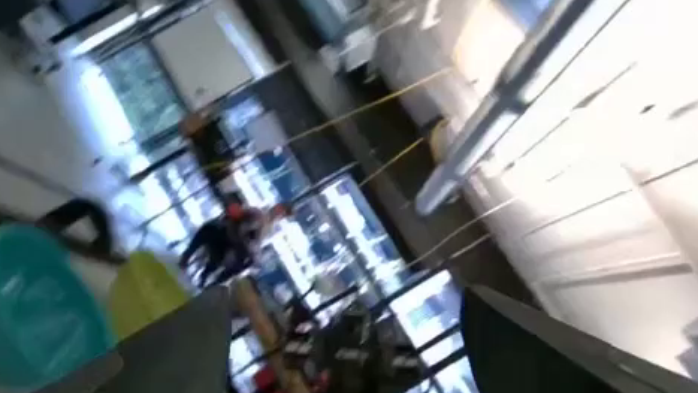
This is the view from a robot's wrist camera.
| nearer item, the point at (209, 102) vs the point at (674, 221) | the point at (674, 221) |
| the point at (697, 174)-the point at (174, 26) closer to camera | the point at (697, 174) |
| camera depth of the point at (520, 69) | 2.2 meters |
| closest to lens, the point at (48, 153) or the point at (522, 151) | the point at (48, 153) |
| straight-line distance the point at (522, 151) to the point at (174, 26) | 3.5 meters |
